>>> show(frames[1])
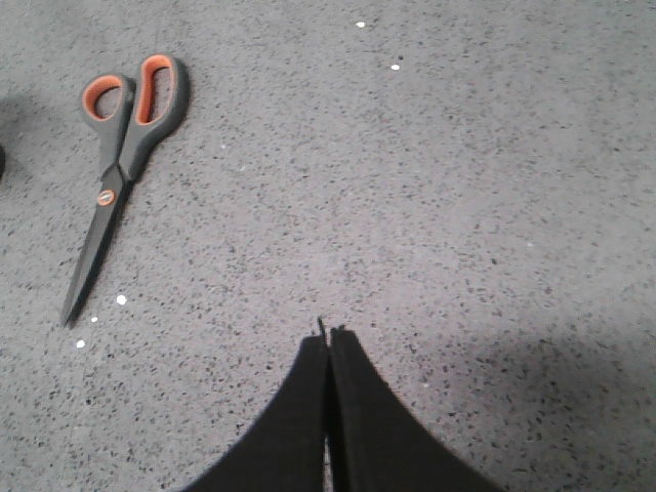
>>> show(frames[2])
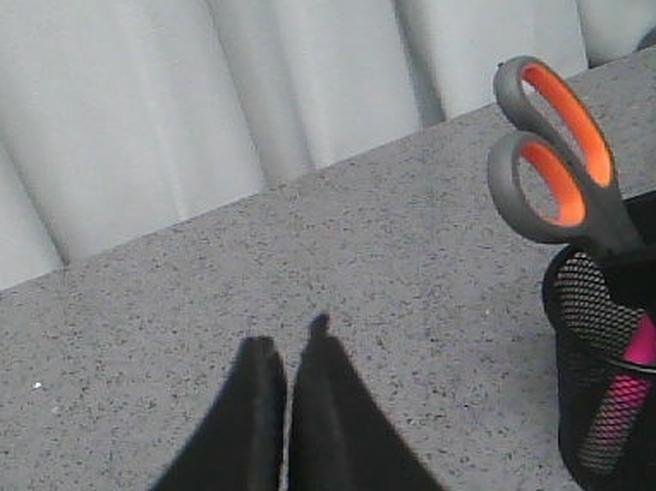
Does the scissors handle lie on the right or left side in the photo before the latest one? left
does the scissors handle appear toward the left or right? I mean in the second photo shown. right
